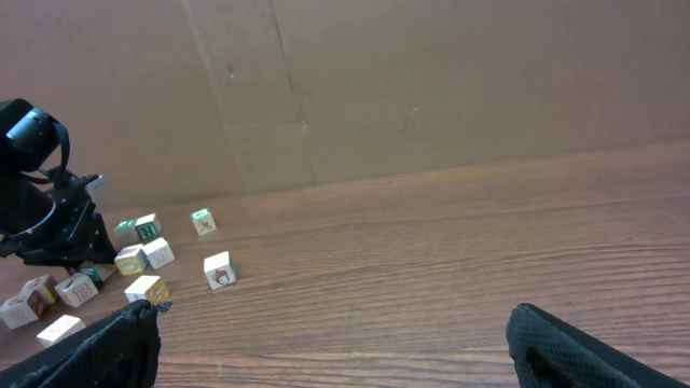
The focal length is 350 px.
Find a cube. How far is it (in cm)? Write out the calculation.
Location: (219, 265)
Edges: (215, 256), (225, 284)
Apparent span = √((225 − 215)² + (284 − 256)²) = 30 px
True span ≈ 3.7 cm
Depth = focal length × true span ÷ apparent span = 350 × 3.7 ÷ 30 = 43.2 cm
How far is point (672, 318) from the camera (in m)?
0.27
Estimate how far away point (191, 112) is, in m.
0.63
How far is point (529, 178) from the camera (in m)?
0.52
